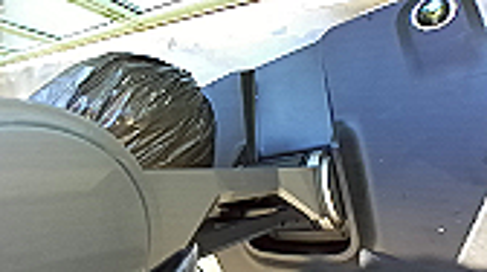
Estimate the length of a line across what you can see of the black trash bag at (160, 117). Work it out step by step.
Actual size ≈ 21.5 cm
Opposite edges: (76, 67), (213, 148)
Size in pixels = √((213 − 76)² + (148 − 67)²) = 159 px
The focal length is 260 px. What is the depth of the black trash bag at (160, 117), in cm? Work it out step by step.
Distance from the camera = focal length × actual size / size in pixels = 260 × 21.5 / 159 = 35.2 cm
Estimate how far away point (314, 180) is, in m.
0.382
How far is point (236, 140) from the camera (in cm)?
58.6
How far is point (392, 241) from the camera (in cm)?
38.1
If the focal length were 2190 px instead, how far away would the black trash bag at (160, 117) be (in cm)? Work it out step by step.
Distance from the camera = focal length × actual size / size in pixels = 2190 × 21.5 / 159 = 296.1 cm
